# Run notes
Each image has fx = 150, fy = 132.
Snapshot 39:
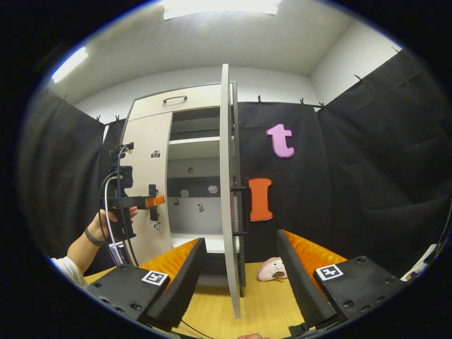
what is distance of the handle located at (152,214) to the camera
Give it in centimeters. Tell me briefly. About 47.6 centimeters.
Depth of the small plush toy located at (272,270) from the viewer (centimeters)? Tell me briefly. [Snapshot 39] About 62.3 centimeters.
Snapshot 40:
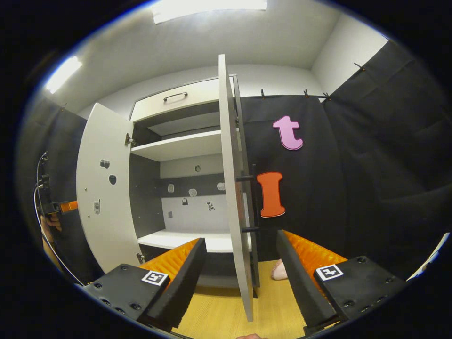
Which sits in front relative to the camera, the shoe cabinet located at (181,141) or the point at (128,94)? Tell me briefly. That's the shoe cabinet located at (181,141).
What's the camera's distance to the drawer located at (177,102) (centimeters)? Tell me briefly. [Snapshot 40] Maybe 58.8 centimeters.
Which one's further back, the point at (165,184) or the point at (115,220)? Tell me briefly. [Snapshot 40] The farther one is the point at (165,184).
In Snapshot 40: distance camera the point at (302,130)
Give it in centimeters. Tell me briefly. About 95.5 centimeters.
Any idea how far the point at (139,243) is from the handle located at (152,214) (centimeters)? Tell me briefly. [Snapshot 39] Straight line: 21.0 centimeters.
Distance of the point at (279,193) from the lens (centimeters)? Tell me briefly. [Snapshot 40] About 92.0 centimeters from the camera.
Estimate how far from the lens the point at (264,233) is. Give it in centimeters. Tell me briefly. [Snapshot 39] About 92.4 centimeters.
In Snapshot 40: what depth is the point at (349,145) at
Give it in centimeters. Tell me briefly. 74.8 centimeters from the camera.
